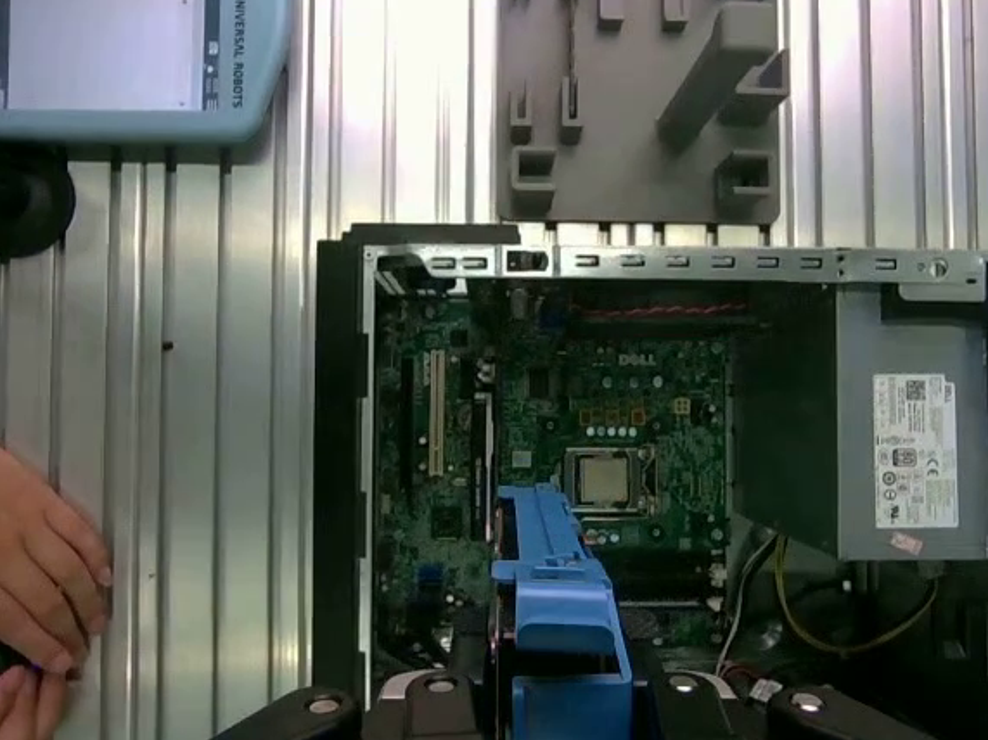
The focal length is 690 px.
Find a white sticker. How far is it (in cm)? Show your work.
Location: (914, 403)
Opposite edges: (916, 376), (916, 526)
Apparent span = 526 - 376 = 150 px
Real span ≈ 7.6 cm
Distance from the camera = focal length * real span / apparent span = 690 * 7.6 / 150 = 35.0 cm
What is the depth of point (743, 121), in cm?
50.1
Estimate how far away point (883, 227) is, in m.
0.509
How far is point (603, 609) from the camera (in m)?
0.136
